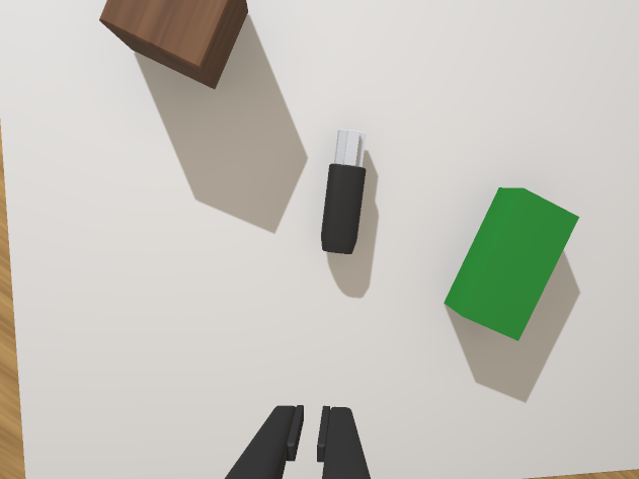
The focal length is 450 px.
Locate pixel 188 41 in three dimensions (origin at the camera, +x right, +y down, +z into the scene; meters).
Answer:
(-0.045, -0.068, 0.157)

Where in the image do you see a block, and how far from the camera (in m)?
[510,260], 0.191 m

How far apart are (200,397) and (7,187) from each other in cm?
12.0

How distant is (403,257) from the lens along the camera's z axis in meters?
0.210

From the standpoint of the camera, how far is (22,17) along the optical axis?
18.5 cm

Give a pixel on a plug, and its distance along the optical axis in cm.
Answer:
(344, 193), 19.0 cm

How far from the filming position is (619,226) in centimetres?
21.8

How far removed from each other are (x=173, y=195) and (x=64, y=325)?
0.073 meters

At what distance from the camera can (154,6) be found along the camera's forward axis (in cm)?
15.5

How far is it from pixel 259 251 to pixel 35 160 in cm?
9.8

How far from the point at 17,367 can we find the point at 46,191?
0.253ft

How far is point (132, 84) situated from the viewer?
0.627 ft

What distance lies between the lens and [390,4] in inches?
7.69

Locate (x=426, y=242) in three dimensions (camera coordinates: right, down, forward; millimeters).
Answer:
(52, 1, 210)

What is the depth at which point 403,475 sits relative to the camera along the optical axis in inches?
8.83

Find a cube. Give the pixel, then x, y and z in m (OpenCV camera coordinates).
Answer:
[179, 30], at (-0.048, -0.072, 0.157)

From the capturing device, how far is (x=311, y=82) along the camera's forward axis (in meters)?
0.197
